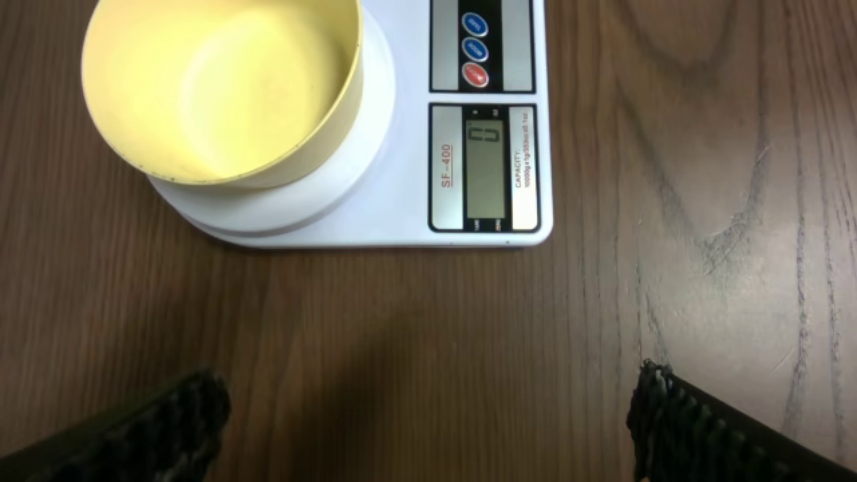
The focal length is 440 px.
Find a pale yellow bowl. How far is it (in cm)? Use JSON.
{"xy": [224, 78], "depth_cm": 21.8}
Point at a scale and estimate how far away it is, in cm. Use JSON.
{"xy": [433, 180], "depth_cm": 21.8}
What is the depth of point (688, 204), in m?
0.222
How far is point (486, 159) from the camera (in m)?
0.220
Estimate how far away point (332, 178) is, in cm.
19.8
